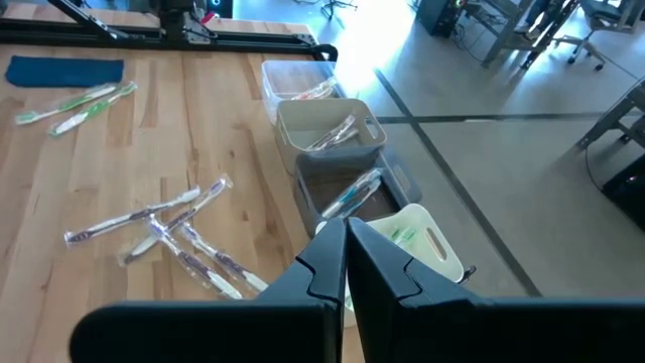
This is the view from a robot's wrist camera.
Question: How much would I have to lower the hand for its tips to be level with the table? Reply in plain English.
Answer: The tool tip's height over the table is 0.38 metres.

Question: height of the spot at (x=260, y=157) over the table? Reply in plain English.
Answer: Relative to the table, the height of the spot at (x=260, y=157) is 0.00 metres.

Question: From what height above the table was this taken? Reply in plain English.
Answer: The camera is 0.47 metres above the table.

